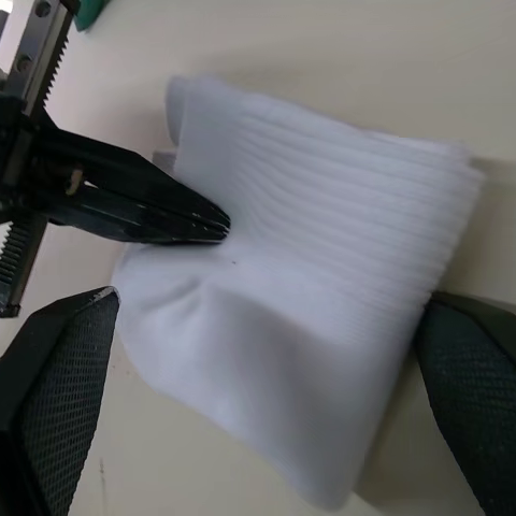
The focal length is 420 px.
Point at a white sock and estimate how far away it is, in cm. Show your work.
Location: (314, 311)
Edges: (237, 437), (329, 119)
Apparent span = √((329 − 237)² + (437 − 119)²) = 331 px
Physical span ≈ 8.3 cm
Distance from the camera = focal length × physical span / apparent span = 420 × 8.3 / 331 = 10.5 cm
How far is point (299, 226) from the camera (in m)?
0.115
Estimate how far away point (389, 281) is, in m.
0.090
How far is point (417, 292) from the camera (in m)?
0.089
